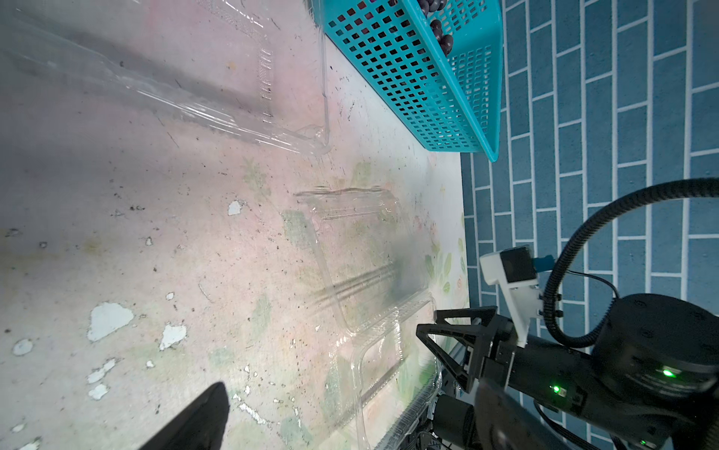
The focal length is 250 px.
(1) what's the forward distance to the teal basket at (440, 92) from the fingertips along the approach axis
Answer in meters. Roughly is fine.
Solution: Looks like 0.27 m.
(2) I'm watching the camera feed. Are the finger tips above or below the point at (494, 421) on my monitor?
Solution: The finger tips appear above the point at (494, 421) in the photo.
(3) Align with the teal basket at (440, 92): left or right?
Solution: Right, I think.
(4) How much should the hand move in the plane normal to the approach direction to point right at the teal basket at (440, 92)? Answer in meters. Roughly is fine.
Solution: Move 0.10 m right and 0.10 m up.
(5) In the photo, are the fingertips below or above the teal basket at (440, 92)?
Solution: The fingertips appear below the teal basket at (440, 92) in the photo.
